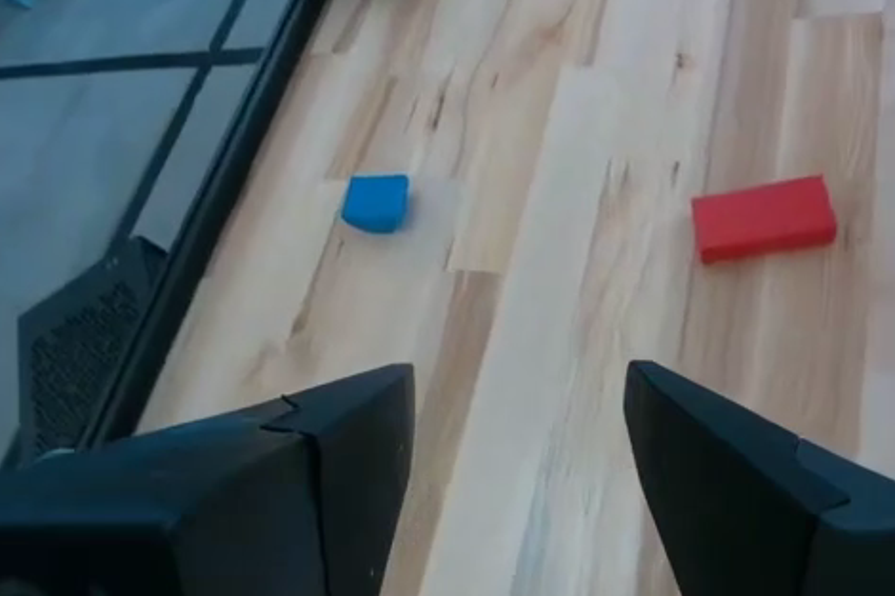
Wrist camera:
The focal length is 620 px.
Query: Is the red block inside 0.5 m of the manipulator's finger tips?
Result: Yep
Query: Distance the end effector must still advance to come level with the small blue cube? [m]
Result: For the fingertips to be even with the small blue cube, the arm must advance 0.285 m.
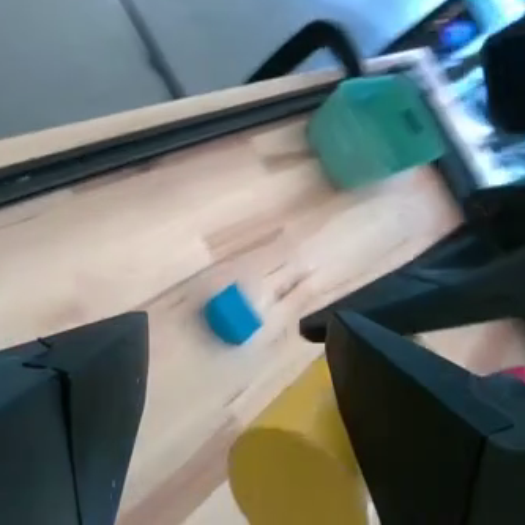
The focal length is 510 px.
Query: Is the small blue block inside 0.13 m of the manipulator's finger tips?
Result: Nope
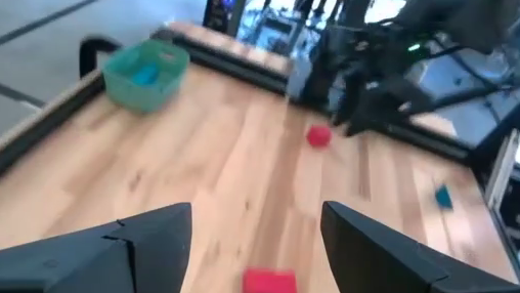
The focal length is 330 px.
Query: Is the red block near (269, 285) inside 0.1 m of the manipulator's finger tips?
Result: Nope
